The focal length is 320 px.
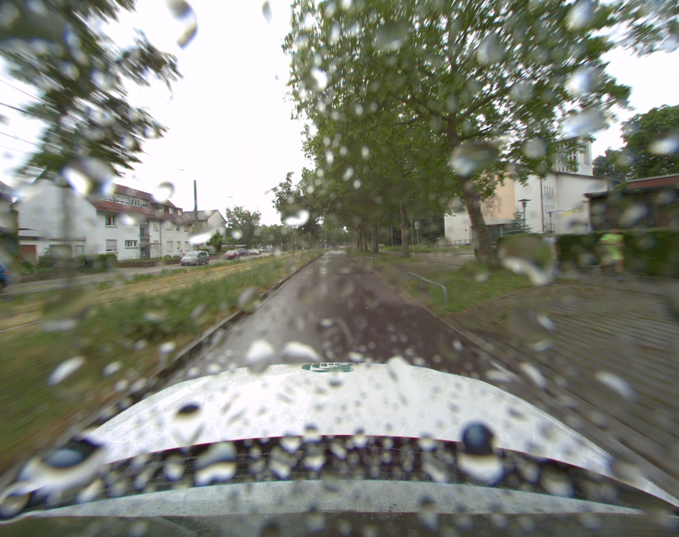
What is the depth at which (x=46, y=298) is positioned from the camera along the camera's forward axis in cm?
1117

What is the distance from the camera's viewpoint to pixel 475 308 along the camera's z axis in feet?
23.7

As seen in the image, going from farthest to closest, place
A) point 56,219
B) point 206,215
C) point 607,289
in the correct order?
point 206,215 → point 56,219 → point 607,289

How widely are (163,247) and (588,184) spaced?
67.0 metres

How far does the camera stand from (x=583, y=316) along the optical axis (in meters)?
6.10

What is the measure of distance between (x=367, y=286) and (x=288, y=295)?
307 centimetres

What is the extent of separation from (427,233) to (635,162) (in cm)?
4206

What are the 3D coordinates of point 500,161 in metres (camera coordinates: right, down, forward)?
(6.39, -4.28, 12.73)

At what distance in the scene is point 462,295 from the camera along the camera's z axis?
852 centimetres

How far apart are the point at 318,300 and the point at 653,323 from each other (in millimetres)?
6631

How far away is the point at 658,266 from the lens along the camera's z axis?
9.71m

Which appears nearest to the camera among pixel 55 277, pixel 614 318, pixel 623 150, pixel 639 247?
pixel 614 318

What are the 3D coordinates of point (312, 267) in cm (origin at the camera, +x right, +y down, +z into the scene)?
(-190, -12, 2124)

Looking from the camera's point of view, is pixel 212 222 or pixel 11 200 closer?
pixel 11 200

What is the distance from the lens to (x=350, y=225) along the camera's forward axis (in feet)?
201

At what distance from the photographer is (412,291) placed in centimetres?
978

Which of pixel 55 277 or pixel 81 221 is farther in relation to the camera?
pixel 81 221

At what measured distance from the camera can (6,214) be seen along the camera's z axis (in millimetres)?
22376

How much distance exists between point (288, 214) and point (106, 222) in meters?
24.0

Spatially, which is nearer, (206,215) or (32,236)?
(32,236)

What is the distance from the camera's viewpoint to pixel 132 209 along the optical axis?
37579mm

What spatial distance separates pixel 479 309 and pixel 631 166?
142 ft

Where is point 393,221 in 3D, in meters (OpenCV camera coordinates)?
(8.21, -7.28, 49.39)
